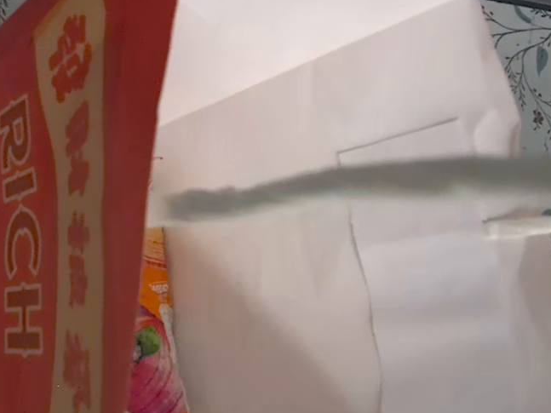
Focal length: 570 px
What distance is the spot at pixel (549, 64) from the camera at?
66.5 cm
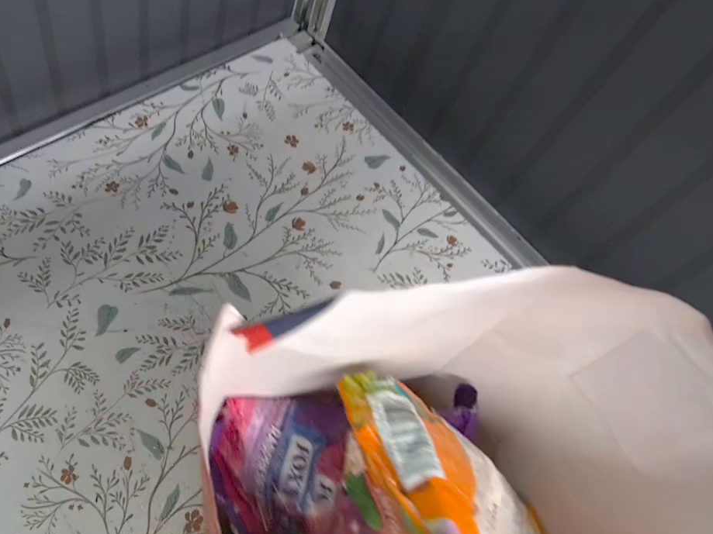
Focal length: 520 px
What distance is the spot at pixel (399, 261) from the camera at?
57.1 cm
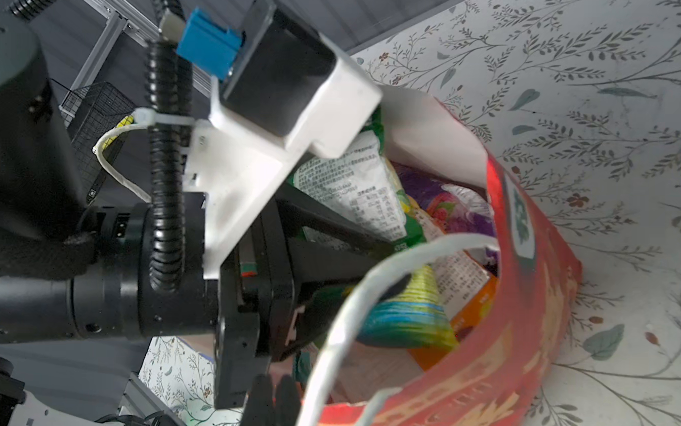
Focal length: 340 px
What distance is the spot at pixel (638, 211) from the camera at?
34.1 cm
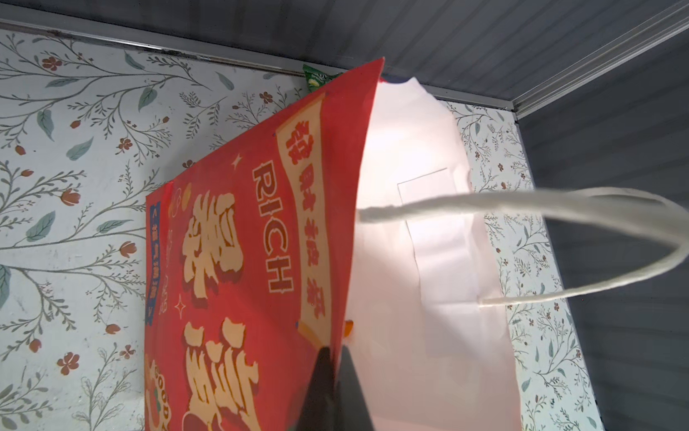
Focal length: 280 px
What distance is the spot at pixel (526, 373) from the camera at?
52.4 cm
